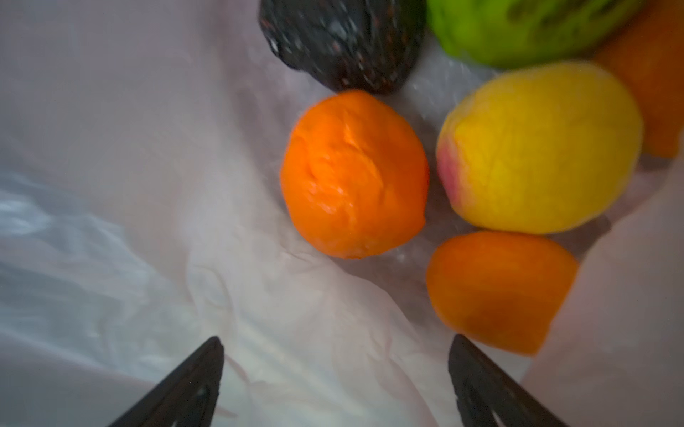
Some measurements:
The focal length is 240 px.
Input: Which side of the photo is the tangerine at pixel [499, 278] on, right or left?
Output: right
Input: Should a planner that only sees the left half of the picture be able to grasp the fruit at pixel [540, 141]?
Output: no
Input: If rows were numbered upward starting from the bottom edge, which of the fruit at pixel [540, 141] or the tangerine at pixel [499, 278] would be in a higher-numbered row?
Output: the fruit
